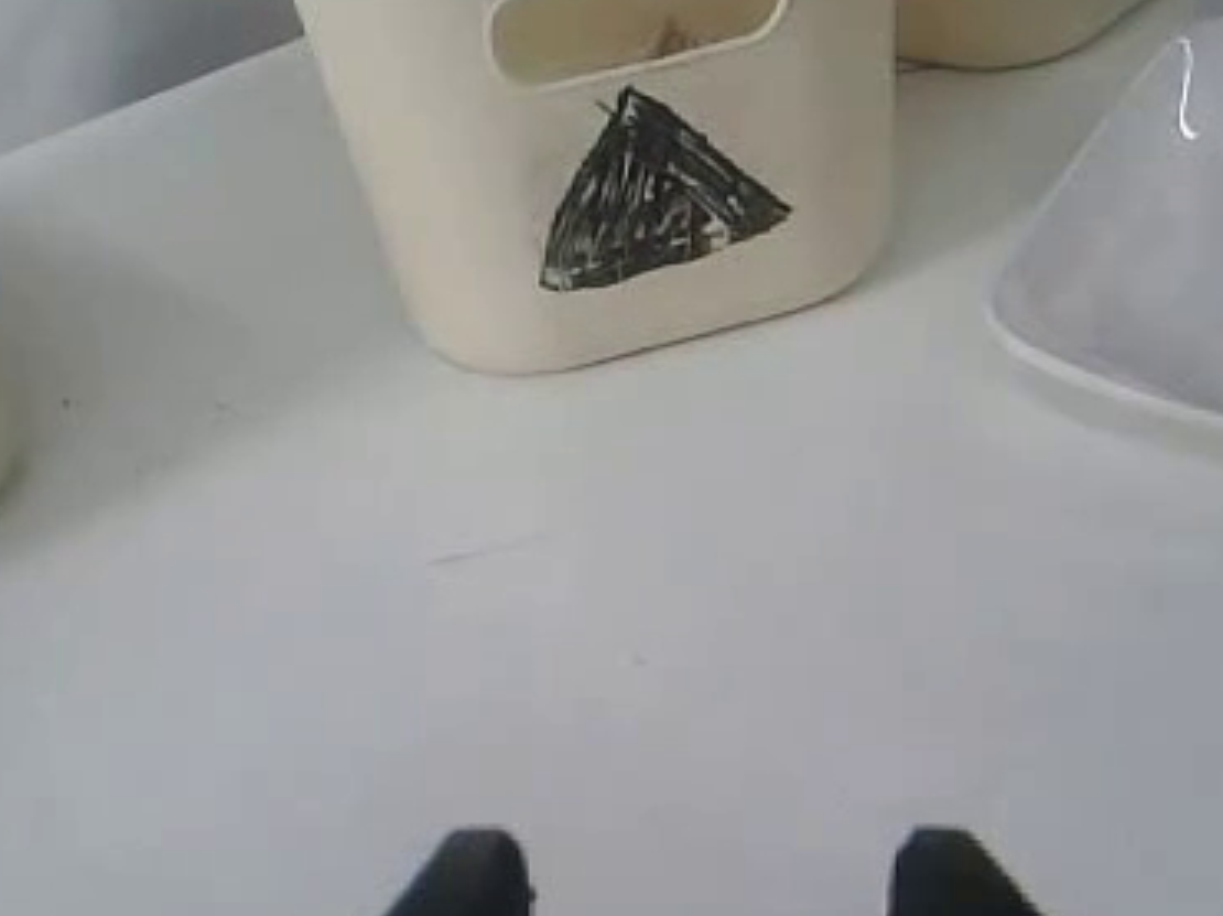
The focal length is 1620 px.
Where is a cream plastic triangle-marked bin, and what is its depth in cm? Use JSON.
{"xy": [606, 41], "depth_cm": 66.3}
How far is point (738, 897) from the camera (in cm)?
31.9
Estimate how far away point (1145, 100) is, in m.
0.548
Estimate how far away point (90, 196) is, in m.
0.670
